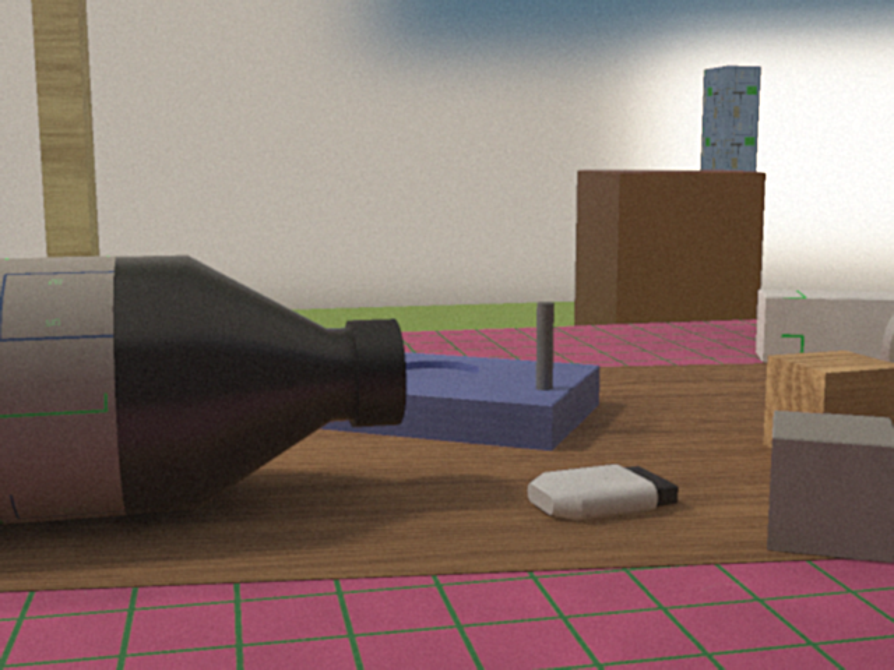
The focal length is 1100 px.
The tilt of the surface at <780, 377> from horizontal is 90°.
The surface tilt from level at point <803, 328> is 90°.
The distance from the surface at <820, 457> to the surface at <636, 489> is 51 millimetres.
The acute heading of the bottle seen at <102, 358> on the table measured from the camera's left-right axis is 14°.
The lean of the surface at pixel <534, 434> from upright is 0°.
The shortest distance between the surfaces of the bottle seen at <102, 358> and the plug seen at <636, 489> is 38 millimetres.
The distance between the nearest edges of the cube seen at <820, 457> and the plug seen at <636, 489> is 23 millimetres.
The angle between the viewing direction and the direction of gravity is 80°.
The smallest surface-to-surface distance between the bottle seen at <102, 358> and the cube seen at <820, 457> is 94 millimetres.
